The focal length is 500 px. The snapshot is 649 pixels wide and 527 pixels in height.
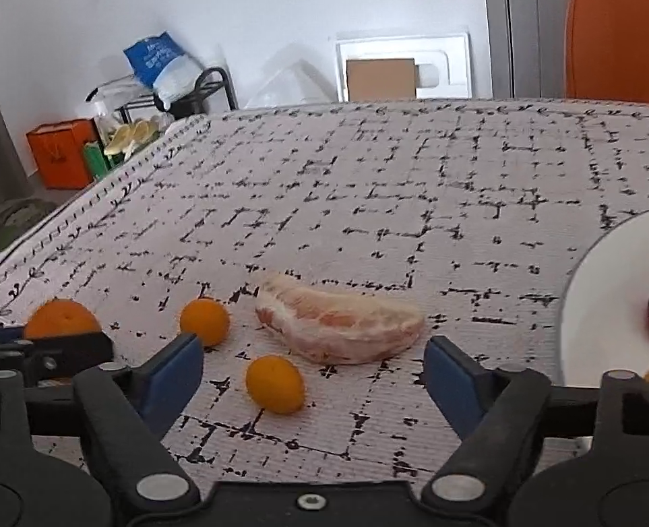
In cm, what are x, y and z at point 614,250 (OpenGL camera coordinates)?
(12.8, 0.4, -19.5)

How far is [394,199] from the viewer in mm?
318

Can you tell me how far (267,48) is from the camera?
1736 millimetres

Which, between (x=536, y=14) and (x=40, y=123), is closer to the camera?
(x=536, y=14)

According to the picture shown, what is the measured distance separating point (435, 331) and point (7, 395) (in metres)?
0.188

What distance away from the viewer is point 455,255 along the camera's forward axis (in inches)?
10.47

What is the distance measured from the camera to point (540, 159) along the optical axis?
333 millimetres

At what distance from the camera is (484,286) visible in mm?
243

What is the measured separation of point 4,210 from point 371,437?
2770 millimetres

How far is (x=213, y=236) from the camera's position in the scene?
1.055 feet

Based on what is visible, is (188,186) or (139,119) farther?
(139,119)

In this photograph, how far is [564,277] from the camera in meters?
0.236

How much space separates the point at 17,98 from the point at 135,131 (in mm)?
975

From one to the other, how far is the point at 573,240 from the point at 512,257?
39 mm

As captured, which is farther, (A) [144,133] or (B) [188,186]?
(A) [144,133]

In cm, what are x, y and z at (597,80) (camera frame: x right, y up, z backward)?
(34.2, 22.0, -53.0)

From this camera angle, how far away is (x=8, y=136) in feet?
7.462

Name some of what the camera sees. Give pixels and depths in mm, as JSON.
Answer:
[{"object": "small kumquat", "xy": [275, 384], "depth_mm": 199}, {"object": "tablecloth", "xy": [432, 181], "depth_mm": 330}, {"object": "peeled pomelo segment", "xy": [339, 325], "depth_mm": 217}, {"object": "white plate", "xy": [607, 276], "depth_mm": 189}]
